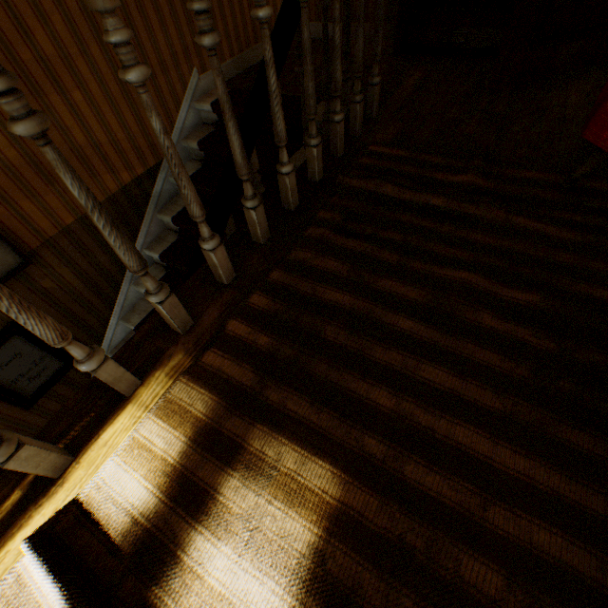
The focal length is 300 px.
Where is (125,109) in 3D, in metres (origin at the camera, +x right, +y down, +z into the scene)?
(-1.56, -1.70, 2.66)

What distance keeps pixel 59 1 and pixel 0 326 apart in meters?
2.39

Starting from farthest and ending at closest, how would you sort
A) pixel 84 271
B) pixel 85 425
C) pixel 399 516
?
pixel 84 271 > pixel 85 425 > pixel 399 516

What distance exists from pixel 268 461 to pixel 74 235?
2.72m

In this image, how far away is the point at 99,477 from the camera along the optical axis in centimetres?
108

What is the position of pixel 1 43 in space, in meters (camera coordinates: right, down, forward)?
(-1.90, -1.64, 1.91)

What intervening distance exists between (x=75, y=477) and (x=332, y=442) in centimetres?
95

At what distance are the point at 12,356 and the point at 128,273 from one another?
1184 millimetres

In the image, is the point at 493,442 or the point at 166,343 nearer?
the point at 493,442

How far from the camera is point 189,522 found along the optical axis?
979 mm

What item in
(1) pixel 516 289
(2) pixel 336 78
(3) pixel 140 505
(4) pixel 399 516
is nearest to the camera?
(4) pixel 399 516

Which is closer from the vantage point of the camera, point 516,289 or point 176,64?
point 516,289

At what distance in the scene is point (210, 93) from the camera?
10.8 ft

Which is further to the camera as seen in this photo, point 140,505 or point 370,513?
point 140,505

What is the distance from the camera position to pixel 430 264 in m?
1.51

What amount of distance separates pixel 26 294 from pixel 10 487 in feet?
6.52

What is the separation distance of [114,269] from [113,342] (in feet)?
2.79

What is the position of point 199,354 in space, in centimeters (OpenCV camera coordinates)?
(-47, 23, 137)

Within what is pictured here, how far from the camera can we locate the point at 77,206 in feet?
8.53

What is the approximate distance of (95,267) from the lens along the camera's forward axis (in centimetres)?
292

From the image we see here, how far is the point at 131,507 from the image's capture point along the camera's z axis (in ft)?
3.34

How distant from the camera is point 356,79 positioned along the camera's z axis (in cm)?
215

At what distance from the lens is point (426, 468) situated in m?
1.01
